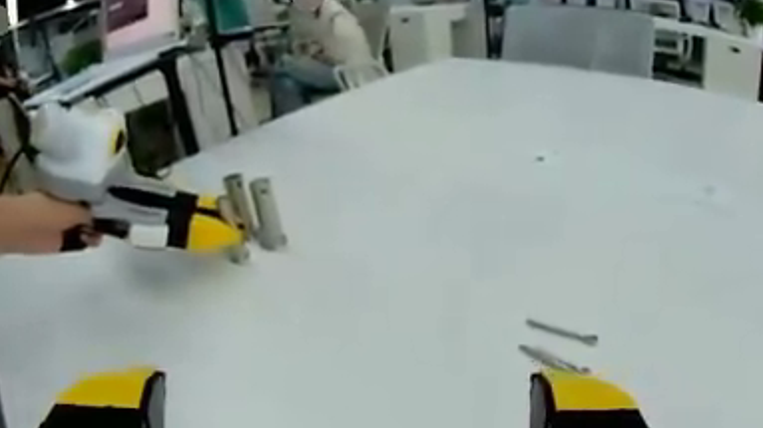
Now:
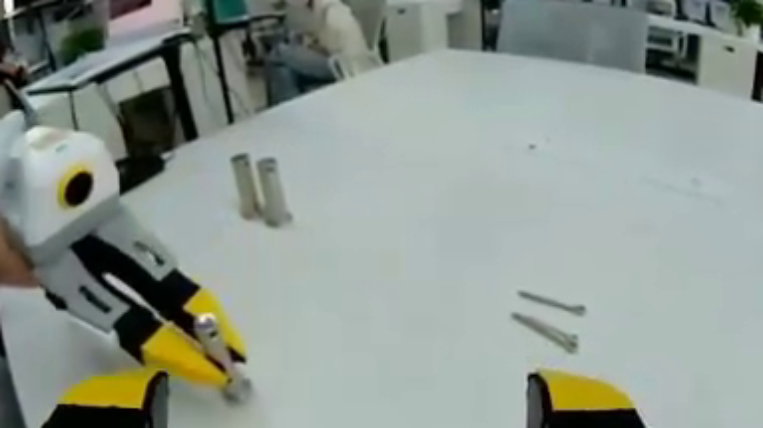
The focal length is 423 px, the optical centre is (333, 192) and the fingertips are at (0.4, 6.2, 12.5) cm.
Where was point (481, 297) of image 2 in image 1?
[484, 317]
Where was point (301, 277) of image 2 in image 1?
[298, 303]
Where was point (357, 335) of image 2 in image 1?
[356, 364]
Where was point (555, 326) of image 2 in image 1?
[566, 358]
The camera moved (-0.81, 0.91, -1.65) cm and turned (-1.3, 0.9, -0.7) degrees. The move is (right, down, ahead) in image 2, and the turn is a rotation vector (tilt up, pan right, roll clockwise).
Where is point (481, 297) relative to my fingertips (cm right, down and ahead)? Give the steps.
Same point in image 1: (484, 317)
Lens distortion: too large to triangulate
Depth ≈ 28.2 cm
Right of the camera ≈ 10.5 cm
Down from the camera ≈ 7.5 cm
Offset = (right, down, depth) - fingertips = (10.5, 7.5, 28.2) - (0.4, 6.2, 12.5) = (10.1, 1.3, 15.7) cm
Between the fingers? no
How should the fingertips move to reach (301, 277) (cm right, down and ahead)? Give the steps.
Same point in image 1: (298, 303)
Lens distortion: too large to triangulate
Depth ≈ 33.1 cm
Right of the camera = (x - centre x) * depth / focal length = (301 - 333) * 33.1 / 423 = -2.5 cm
Down from the camera = (y - centre y) * depth / focal length = (277 - 192) * 33.1 / 423 = 6.7 cm
Offset = (right, down, depth) - fingertips = (-2.5, 6.7, 33.1) - (0.4, 6.2, 12.5) = (-2.9, 0.5, 20.6) cm
Between the fingers? no
